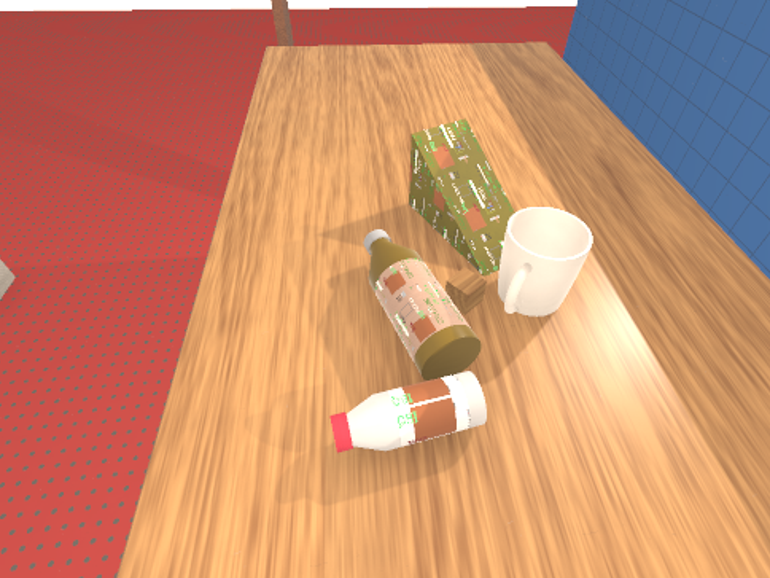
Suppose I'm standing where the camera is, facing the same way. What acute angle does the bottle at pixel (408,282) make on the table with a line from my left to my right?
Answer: Roughly 67°.
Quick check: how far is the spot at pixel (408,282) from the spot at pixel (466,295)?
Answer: Roughly 7.1cm.
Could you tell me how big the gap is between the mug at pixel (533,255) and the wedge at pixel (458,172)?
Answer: Roughly 1.0cm.
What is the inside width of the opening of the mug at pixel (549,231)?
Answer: Roughly 7.8cm.
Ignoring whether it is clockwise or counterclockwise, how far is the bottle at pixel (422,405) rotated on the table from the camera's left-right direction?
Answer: Roughly 15°.
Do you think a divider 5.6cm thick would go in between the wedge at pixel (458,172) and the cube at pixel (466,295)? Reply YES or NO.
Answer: NO.
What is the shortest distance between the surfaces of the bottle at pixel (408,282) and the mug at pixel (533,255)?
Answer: Roughly 4.5cm.
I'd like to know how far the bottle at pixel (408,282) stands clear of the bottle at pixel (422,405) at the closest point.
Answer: Roughly 1.0cm.
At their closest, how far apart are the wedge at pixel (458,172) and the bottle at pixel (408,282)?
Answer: Roughly 7.2cm.
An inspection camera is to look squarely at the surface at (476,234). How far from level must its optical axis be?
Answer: Roughly 58°.
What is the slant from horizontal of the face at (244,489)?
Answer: Roughly 0°.
